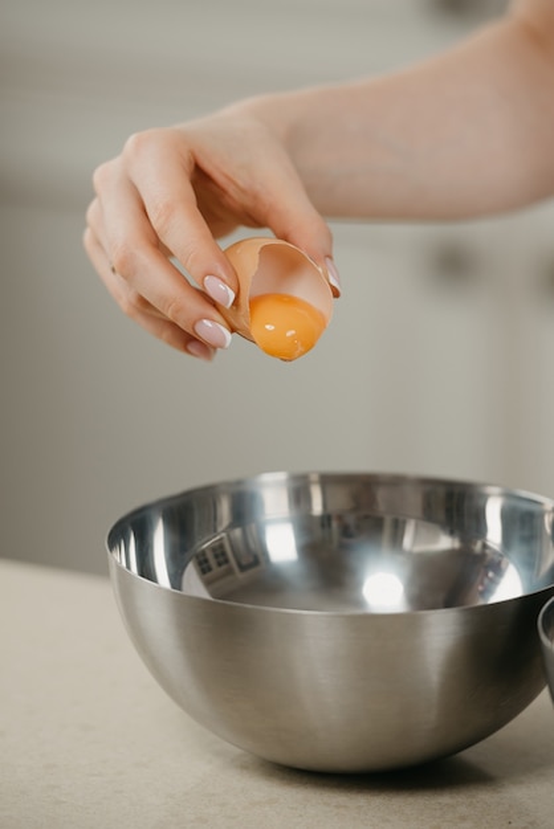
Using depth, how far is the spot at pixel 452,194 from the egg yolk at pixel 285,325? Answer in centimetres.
31.0 cm or so.

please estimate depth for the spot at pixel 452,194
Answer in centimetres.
It's about 106.8 cm away.

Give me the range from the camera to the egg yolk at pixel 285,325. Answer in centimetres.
Approximately 78.8 cm.

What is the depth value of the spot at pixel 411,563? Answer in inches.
Estimated at 32.5 in.

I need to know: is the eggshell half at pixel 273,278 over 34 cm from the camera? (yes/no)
Yes

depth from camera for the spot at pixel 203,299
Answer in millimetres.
The depth is 807 mm.

